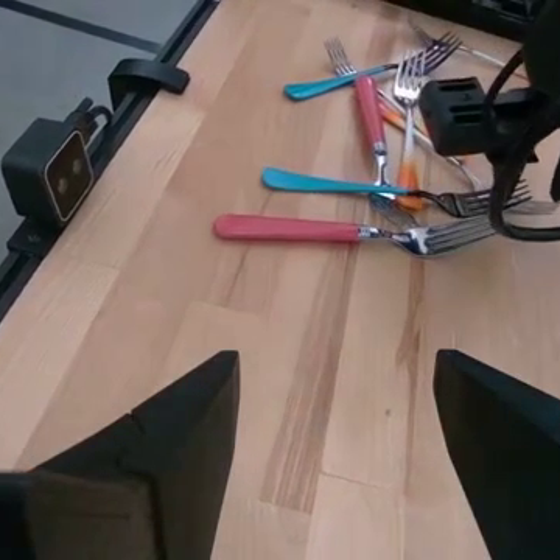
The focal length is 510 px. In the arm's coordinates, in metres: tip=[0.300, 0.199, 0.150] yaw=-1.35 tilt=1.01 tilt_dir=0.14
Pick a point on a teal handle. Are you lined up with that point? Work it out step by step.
Teal handle: at (301, 92)
Spot straight below the gripper: (268, 522)
Gap right in the picture ≈ 0.019 m
Gap up in the picture ≈ 0.343 m
Picture right, in the arm's axes = (cos(yaw), sin(yaw)) = (cos(-1.35), sin(-1.35)) = (0.219, -0.976)
Picture up, in the arm's axes = (-sin(yaw), cos(yaw)) = (0.976, 0.219)
Move = gap right * picture right + gap up * picture up = 0.019 * (0.219, -0.976) + 0.343 * (0.976, 0.219) = (0.339, 0.057) m
Goal = tip + move = (0.300, 0.199) + (0.339, 0.057) = (0.639, 0.256) m
Length of the move = sqrt(0.339^2 + 0.057^2) = 0.344 m
Lined up (within 0.02 m)? 0.344 >= 0.02, so no
